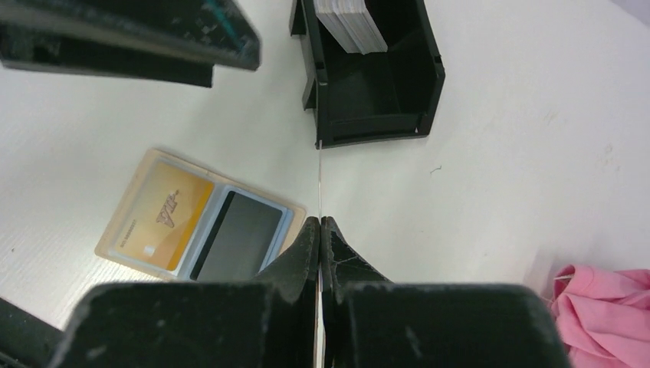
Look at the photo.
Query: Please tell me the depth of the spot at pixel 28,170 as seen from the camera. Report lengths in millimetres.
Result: 286 mm
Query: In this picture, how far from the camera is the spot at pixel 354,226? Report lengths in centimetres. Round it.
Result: 33 cm
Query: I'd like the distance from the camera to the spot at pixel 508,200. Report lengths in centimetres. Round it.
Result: 38 cm
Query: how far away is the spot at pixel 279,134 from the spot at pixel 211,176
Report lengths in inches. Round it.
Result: 3 in
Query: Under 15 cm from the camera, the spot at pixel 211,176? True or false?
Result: false
